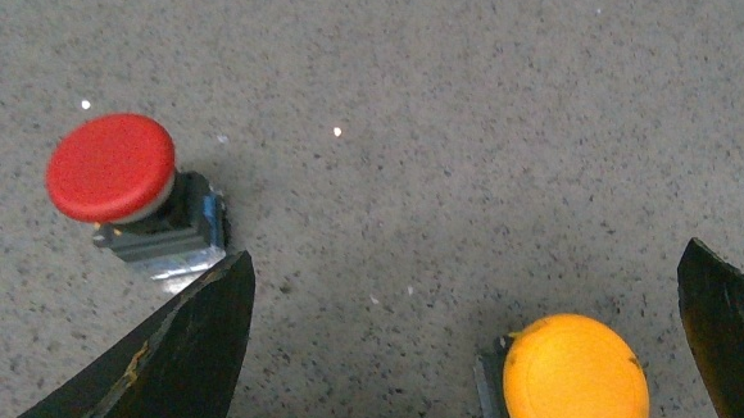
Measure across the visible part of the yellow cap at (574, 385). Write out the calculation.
Real span: about 3.4 cm
Edges: (503, 385), (647, 385)
Span in the image = 647 - 503 = 144 px
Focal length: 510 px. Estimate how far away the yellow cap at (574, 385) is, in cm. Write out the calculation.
Depth = focal length * real span / span in the image = 510 * 3.4 / 144 = 12.0 cm
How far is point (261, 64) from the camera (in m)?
0.272
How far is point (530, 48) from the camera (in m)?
0.292
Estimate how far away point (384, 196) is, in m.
0.235
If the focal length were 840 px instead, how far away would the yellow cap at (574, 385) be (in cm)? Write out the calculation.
Depth = focal length * real span / span in the image = 840 * 3.4 / 144 = 19.8 cm
